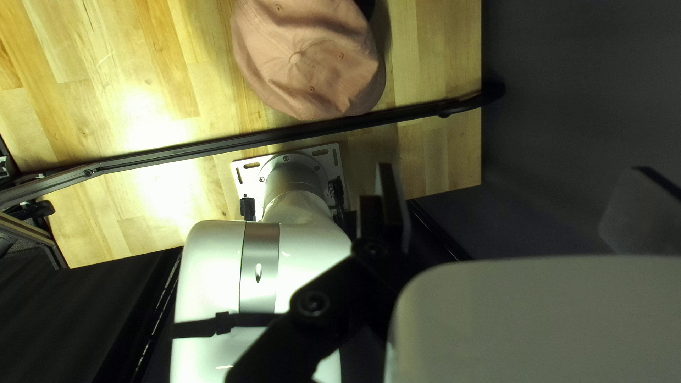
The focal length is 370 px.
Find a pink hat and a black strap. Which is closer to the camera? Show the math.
Pink hat: at (306, 55), depth ≈ 45.8 cm
Black strap: at (197, 329), depth ≈ 33.8 cm
Depths: 33.8 < 45.8
Answer: black strap
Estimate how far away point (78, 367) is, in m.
0.90
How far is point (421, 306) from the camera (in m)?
0.07
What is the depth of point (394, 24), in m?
0.60
